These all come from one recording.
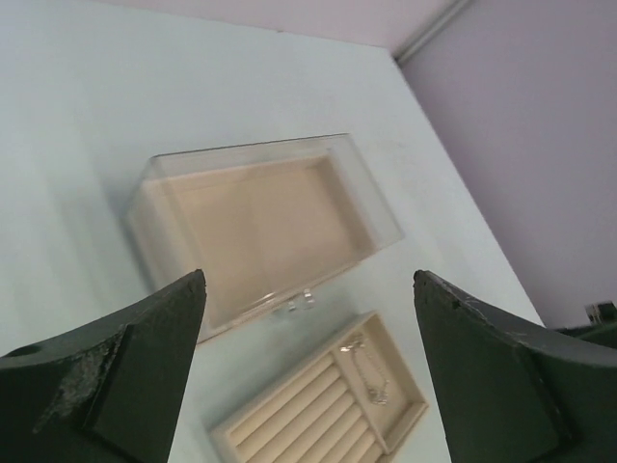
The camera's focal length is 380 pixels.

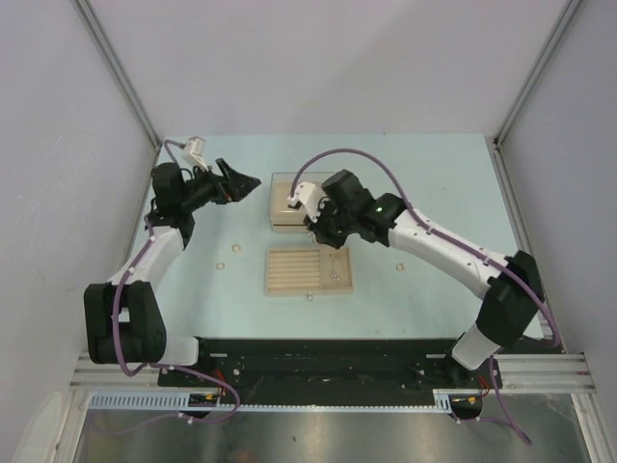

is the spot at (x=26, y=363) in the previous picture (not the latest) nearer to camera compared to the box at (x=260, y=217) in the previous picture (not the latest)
Yes.
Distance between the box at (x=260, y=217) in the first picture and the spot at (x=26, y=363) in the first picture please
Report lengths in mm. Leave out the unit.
324
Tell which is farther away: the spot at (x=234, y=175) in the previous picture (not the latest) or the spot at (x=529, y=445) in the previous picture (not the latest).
spot at (x=234, y=175) in the previous picture (not the latest)
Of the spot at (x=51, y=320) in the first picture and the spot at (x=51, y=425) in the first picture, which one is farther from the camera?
spot at (x=51, y=320) in the first picture
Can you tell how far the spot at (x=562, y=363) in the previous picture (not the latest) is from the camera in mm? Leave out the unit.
61
